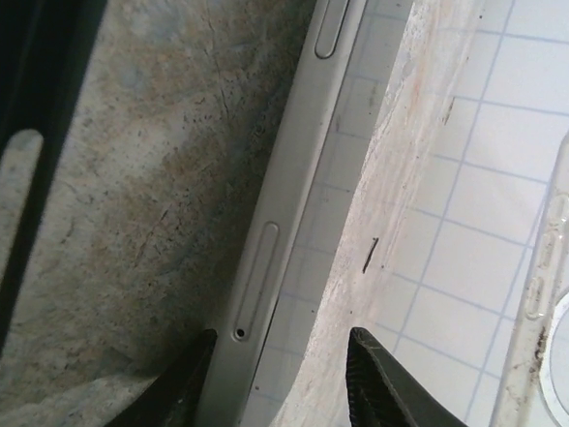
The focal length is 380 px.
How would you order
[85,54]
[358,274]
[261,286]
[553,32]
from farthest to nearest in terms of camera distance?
[553,32] → [358,274] → [261,286] → [85,54]

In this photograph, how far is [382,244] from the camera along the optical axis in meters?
0.274

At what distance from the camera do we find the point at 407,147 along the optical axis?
9.62 inches

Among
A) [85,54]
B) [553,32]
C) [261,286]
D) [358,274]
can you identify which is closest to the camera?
[85,54]

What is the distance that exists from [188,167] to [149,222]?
0.040ft

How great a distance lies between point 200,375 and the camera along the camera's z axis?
7.5 cm

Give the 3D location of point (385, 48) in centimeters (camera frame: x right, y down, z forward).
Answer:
(2.1, -3.4, 7.9)

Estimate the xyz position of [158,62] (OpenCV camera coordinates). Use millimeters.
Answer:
(-19, -23, 57)

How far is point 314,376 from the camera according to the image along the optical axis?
216mm

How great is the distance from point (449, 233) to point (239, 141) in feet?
1.319

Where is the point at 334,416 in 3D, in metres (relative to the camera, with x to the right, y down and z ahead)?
(0.045, 0.184, 0.340)

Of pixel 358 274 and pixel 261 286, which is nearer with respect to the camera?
pixel 261 286

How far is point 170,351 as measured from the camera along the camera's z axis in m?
0.083

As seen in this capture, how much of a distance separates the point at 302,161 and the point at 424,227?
0.398 m

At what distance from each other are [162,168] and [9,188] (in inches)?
0.95

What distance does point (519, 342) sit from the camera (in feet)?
0.387

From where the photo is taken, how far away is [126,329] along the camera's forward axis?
6.8 cm

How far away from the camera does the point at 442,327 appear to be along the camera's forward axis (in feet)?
1.395

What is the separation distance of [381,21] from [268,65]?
0.082ft

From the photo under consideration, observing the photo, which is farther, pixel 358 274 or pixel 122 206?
pixel 358 274

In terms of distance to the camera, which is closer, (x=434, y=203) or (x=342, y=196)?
(x=342, y=196)

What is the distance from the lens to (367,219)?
0.678ft

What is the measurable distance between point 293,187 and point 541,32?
469mm
